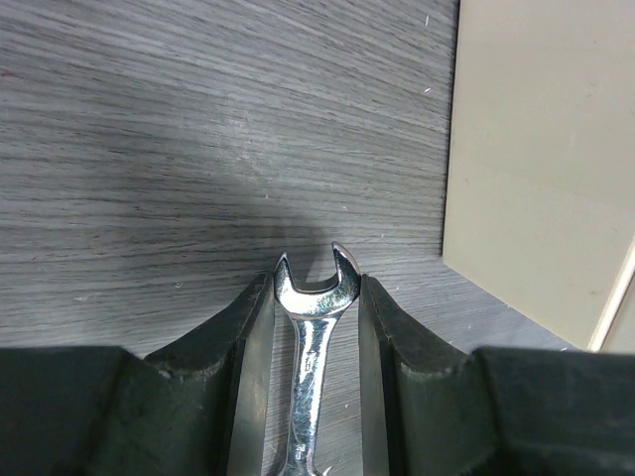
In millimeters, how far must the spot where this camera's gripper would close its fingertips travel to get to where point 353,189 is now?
41

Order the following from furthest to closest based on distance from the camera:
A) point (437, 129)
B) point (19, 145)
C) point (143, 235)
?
point (437, 129)
point (143, 235)
point (19, 145)

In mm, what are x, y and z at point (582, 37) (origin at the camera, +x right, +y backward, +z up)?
(78, -113, 59)

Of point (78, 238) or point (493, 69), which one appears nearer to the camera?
point (78, 238)

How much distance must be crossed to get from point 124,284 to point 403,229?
0.12 meters

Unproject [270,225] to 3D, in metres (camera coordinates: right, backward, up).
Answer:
(-0.017, -0.141, 0.005)

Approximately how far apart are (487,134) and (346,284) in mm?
82

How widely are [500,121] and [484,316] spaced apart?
16.8 centimetres

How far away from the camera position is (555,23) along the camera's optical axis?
0.12m

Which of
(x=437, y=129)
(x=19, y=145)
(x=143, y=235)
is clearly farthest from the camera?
(x=437, y=129)

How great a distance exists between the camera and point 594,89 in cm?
11.5

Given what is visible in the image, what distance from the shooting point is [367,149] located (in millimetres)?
150

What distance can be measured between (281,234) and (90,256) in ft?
0.20

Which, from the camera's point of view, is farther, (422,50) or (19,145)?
(422,50)

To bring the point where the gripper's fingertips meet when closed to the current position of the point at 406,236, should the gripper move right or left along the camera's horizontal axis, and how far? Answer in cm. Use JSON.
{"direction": "right", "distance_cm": 4.4}

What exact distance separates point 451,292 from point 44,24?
219mm

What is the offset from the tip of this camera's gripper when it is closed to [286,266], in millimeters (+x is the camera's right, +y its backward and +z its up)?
(-9, 7, 7)

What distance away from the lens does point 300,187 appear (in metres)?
0.14

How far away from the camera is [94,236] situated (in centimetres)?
11.0

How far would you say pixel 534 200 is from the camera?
147 millimetres

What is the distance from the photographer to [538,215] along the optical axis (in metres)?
0.15

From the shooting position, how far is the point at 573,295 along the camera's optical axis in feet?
0.48

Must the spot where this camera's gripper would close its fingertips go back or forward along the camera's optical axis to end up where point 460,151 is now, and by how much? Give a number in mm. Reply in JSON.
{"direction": "forward", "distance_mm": 19}

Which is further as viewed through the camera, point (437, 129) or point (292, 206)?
point (437, 129)

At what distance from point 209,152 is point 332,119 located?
0.04 m

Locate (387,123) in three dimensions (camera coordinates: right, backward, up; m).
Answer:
(0.027, -0.150, 0.045)

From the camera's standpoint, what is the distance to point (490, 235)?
172mm
